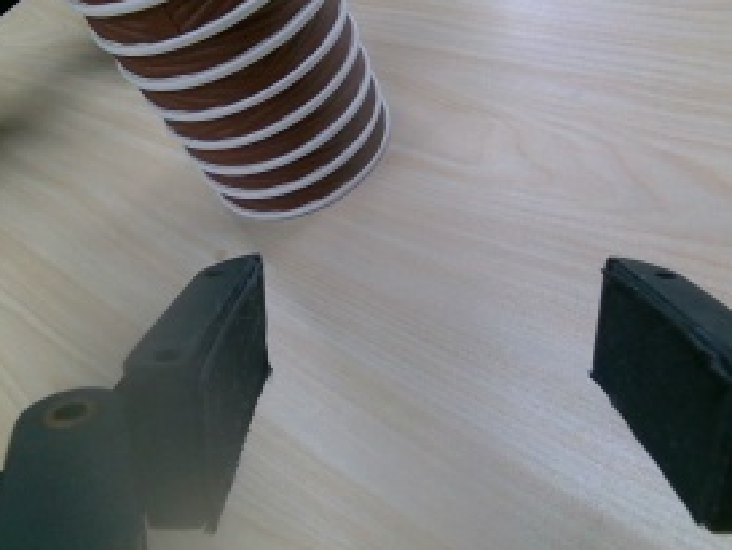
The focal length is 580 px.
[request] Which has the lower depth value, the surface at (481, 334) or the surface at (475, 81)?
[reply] surface at (481, 334)
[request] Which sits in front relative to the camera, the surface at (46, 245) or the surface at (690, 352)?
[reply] surface at (690, 352)
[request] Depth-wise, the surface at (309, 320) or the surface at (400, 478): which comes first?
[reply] surface at (400, 478)
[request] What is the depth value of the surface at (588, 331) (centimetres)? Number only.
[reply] 17.8
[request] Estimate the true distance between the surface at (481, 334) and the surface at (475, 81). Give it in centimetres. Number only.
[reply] 12.6
